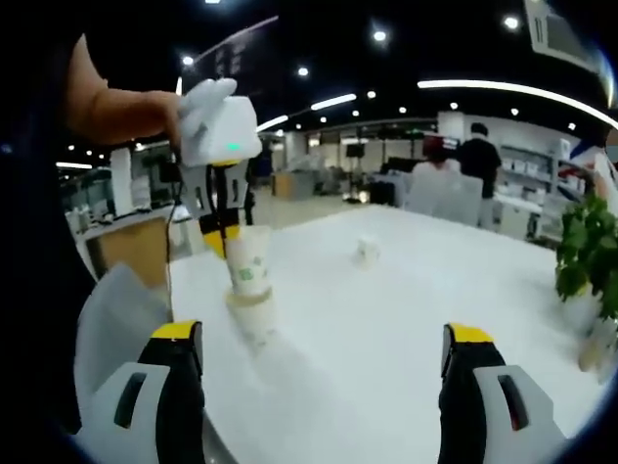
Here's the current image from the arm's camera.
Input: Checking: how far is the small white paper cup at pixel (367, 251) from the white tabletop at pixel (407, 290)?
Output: about 14.3 cm
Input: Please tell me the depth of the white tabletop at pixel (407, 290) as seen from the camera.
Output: about 42.3 cm
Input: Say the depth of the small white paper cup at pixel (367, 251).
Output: about 51.0 cm
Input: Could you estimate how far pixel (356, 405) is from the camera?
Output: about 19.0 cm
